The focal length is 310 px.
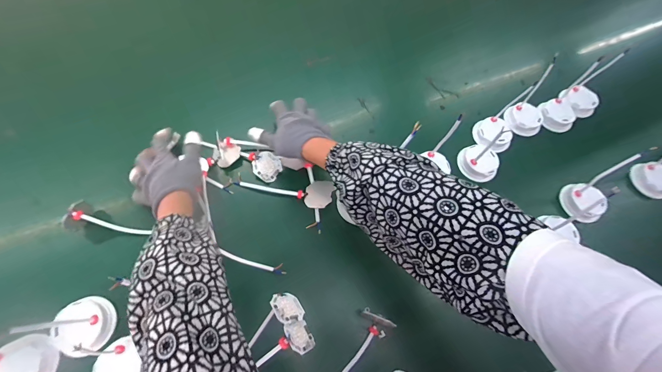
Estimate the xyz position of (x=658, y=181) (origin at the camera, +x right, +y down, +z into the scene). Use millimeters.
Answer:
(602, -8, 570)

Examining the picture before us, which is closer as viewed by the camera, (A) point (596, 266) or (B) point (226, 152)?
(A) point (596, 266)

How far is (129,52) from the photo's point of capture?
2.054ft

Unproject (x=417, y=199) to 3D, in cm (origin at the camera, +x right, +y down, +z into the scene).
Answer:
(8.4, 1.4, 30.2)

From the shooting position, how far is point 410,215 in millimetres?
303

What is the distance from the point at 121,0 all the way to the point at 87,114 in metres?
0.26

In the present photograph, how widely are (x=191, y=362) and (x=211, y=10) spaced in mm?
594

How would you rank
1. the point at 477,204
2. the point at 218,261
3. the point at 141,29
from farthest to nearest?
the point at 141,29
the point at 218,261
the point at 477,204

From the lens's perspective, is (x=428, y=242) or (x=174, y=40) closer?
(x=428, y=242)

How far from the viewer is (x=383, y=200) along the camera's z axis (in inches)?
12.83

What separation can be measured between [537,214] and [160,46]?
0.81 m

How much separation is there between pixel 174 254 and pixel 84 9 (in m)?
0.57

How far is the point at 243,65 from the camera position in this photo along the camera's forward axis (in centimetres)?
63.8

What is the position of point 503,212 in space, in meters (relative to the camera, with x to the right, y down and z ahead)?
(0.153, 0.023, 0.275)

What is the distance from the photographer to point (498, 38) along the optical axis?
992 millimetres

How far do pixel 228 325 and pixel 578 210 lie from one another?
0.59 m

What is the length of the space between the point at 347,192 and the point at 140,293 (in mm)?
230

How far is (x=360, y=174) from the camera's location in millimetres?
342

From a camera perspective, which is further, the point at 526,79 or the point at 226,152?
the point at 526,79

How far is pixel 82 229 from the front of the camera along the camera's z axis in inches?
18.76

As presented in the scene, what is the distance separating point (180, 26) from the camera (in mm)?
603

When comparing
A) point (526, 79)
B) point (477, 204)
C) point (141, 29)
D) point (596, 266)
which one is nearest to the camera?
point (596, 266)

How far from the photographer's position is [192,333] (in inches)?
10.55
